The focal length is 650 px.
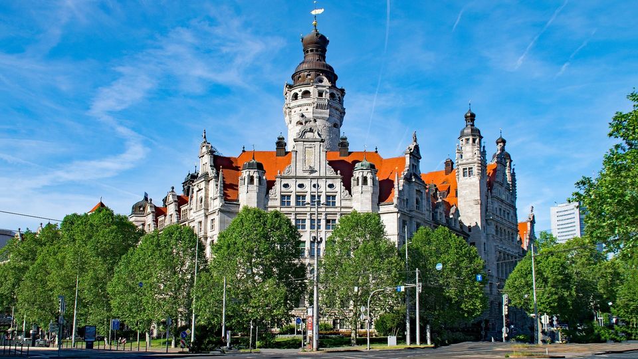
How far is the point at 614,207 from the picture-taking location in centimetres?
4491

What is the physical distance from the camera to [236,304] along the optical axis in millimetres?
67062

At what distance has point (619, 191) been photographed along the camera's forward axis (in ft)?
146

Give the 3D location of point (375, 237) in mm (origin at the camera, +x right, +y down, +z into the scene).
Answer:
(6554, 6631, 74812)

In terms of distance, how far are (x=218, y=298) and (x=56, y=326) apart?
15.8m

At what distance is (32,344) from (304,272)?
30.8m

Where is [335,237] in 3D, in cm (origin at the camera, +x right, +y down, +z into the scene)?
(192, 684, 7631)

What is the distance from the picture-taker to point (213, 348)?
57188mm

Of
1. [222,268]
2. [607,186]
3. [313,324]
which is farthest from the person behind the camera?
[222,268]

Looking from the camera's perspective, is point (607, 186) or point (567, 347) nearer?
point (607, 186)

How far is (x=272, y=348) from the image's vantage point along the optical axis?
64.6 metres

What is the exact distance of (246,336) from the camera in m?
70.3

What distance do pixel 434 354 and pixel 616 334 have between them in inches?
1618

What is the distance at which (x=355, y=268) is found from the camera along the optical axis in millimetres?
70875

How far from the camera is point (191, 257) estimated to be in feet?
254

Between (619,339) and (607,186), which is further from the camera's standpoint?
(619,339)

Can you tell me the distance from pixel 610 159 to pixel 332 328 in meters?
42.6

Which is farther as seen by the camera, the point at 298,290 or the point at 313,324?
the point at 298,290

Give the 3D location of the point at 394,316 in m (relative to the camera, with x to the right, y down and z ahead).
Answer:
(8.32, 15.06, 71.50)

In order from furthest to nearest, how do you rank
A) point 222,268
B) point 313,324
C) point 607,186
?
1. point 222,268
2. point 313,324
3. point 607,186

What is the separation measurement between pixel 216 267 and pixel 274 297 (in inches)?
317

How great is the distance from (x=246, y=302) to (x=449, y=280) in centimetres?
2602

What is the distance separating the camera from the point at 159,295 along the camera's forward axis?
74.4 metres
